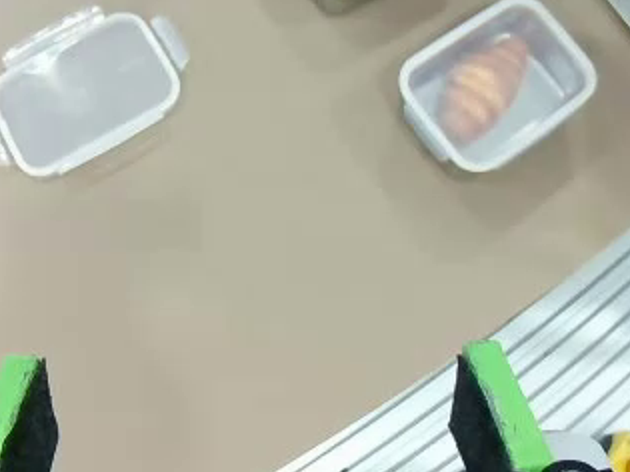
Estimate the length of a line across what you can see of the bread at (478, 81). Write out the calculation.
True size ~ 6.7 cm
Opposite edges: (459, 62), (506, 109)
Size in the image = sqrt((506 - 459)**2 + (109 - 62)**2) = 66 px
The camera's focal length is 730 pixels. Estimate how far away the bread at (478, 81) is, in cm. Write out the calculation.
Depth = focal length * true size / size in the image = 730 * 6.7 / 66 = 74.1 cm
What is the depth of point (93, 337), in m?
0.664
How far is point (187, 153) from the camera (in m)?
0.721
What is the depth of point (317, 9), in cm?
77.2
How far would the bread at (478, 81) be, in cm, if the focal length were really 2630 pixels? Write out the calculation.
Depth = focal length * true size / size in the image = 2630 * 6.7 / 66 = 267.0 cm
